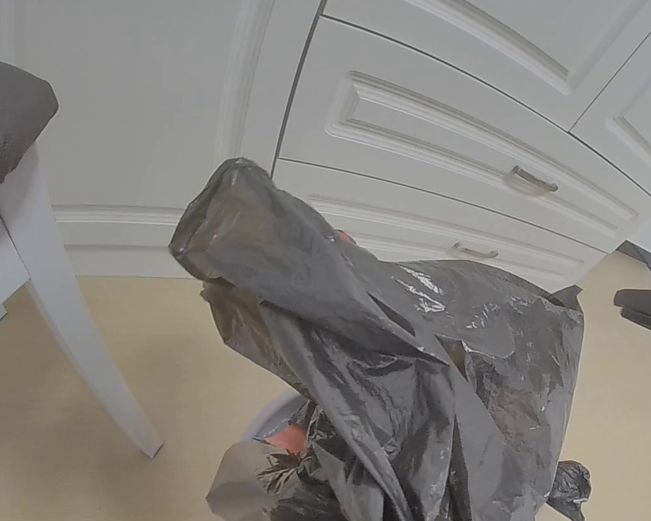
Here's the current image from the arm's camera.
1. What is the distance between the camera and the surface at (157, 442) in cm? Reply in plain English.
Depth: 39.3cm.
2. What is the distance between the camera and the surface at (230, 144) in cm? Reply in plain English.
Depth: 44.7cm.
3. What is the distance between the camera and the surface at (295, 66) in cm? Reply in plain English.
Depth: 38.3cm.
